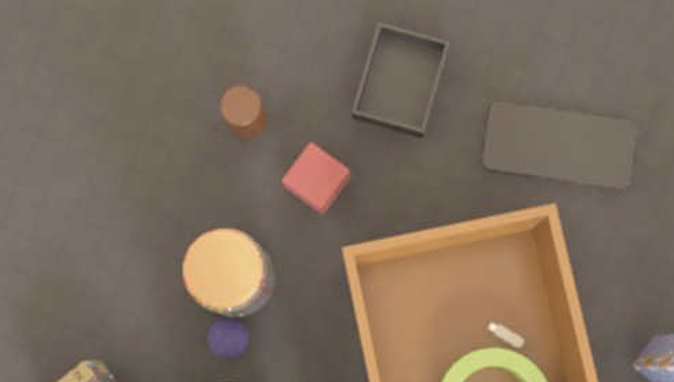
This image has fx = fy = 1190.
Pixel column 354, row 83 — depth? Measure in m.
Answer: The camera is separated from pixel column 354, row 83 by 1.25 m.
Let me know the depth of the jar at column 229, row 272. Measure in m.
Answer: The distance between the camera and the jar at column 229, row 272 comes out to 1.10 m.
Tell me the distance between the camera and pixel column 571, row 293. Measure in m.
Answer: Pixel column 571, row 293 lies at roughly 1.09 m from the camera.
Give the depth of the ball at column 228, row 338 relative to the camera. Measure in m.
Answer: As far as I can tell, the ball at column 228, row 338 is 1.17 m from the camera.
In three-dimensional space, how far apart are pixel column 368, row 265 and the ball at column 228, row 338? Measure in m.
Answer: The vector from pixel column 368, row 265 to the ball at column 228, row 338 has a length of 0.16 m.
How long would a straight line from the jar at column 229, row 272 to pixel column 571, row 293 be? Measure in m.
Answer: The jar at column 229, row 272 and pixel column 571, row 293 are 0.31 m apart.
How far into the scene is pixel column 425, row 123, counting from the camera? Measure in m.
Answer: The estimated depth of pixel column 425, row 123 from the camera is 1.21 m.
